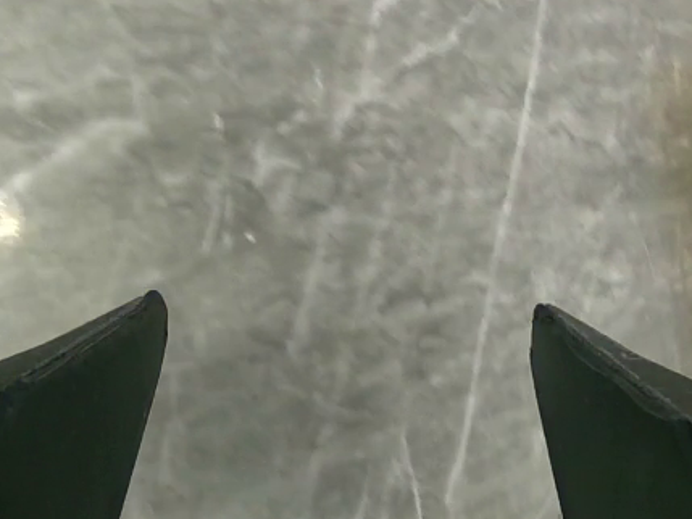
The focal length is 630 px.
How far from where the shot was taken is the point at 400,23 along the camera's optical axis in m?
0.341

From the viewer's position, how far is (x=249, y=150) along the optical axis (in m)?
0.304

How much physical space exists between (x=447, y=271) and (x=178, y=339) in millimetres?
145

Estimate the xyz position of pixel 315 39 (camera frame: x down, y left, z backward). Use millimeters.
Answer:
(-113, 16, -320)

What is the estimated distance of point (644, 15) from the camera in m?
0.418

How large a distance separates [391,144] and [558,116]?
121 millimetres

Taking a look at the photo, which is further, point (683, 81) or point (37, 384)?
point (683, 81)

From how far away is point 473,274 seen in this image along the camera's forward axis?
13.78 inches

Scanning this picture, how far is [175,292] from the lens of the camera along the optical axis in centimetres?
28.7

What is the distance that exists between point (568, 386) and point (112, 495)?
0.296 feet

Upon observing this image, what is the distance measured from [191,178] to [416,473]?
187mm

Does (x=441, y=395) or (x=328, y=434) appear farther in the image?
(x=441, y=395)

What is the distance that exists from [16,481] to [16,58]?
229 millimetres

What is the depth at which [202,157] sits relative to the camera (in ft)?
0.967

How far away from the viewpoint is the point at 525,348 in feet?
1.184

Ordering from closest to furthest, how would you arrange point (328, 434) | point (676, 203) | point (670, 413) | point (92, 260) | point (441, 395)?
point (670, 413)
point (92, 260)
point (328, 434)
point (441, 395)
point (676, 203)

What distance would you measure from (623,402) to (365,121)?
0.839 feet

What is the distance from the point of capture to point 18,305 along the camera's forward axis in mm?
262

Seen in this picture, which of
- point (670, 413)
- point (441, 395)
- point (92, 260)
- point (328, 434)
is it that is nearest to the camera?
point (670, 413)

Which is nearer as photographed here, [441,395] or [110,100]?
[110,100]

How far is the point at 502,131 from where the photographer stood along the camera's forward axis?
0.364 metres

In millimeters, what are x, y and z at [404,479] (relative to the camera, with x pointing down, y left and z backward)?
(113, -30, -326)

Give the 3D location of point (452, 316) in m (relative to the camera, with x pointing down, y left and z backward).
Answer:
(0.031, -0.058, -0.343)
